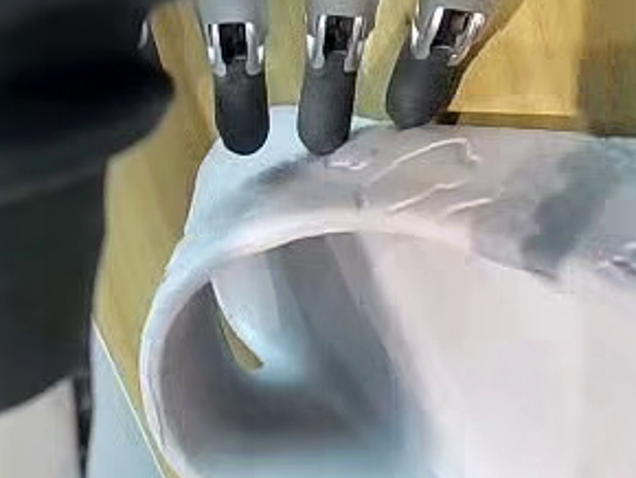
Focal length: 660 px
1. how far is it the point at 288,145 to the point at 602,387
A) 5 cm
B) 15 cm
C) 9 cm
C) 9 cm
2. Depth reading at the point at 602,387?
A) 27 cm
B) 14 cm
B) 14 cm
3. Compute the norm of the vector from the point at 634,266 to the point at 509,233.
A) 2 cm
B) 4 cm
C) 9 cm
A) 2 cm
